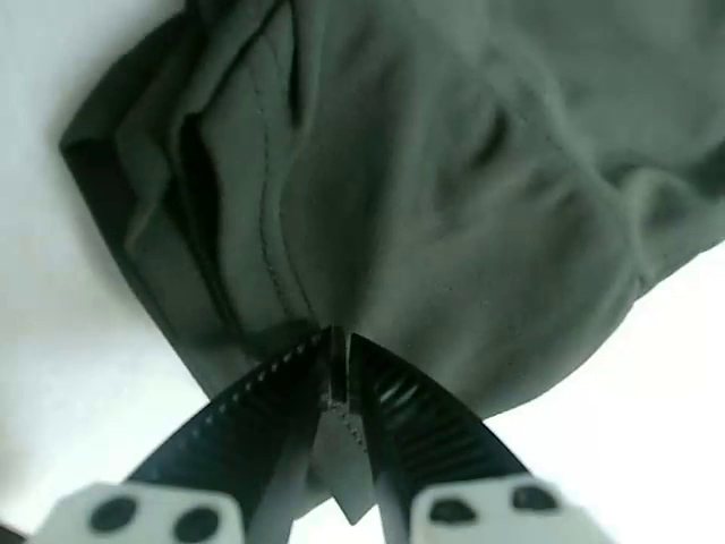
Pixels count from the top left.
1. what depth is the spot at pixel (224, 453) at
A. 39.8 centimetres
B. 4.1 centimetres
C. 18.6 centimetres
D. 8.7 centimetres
D. 8.7 centimetres
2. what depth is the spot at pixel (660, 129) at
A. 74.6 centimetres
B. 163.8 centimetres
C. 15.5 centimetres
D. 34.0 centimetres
C. 15.5 centimetres
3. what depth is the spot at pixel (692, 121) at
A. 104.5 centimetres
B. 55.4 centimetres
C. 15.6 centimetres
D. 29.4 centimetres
C. 15.6 centimetres
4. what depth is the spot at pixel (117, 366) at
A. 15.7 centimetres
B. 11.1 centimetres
B. 11.1 centimetres
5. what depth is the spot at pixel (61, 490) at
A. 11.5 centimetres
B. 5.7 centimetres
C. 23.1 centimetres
A. 11.5 centimetres
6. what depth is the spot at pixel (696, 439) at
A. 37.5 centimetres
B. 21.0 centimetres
B. 21.0 centimetres
